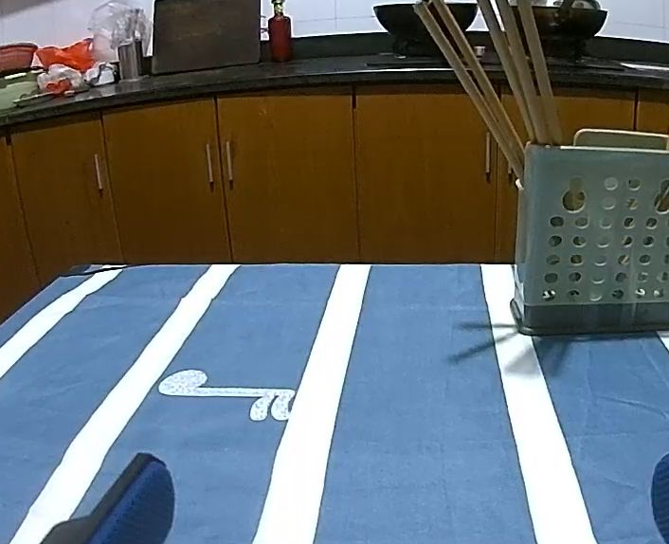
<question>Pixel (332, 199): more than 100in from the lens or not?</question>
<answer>No.</answer>
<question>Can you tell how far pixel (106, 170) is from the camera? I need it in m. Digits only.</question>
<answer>1.685</answer>
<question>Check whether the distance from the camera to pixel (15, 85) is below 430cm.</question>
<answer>Yes.</answer>
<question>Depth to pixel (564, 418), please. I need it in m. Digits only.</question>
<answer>0.321</answer>
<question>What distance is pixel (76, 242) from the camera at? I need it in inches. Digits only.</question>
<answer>70.9</answer>
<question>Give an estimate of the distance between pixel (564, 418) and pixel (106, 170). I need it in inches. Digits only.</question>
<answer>65.1</answer>
